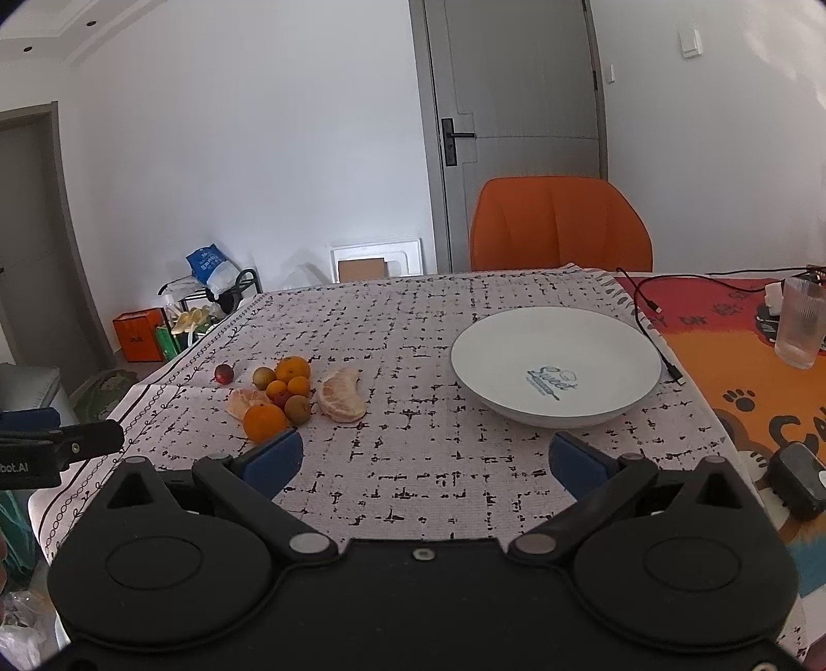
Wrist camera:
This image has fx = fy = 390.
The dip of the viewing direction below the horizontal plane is 27°.
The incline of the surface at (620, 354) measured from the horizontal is 36°.
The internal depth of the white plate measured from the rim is 33 millimeters.
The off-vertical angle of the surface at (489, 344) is 53°.
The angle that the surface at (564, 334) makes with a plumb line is 58°.
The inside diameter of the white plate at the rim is 192 millimeters.
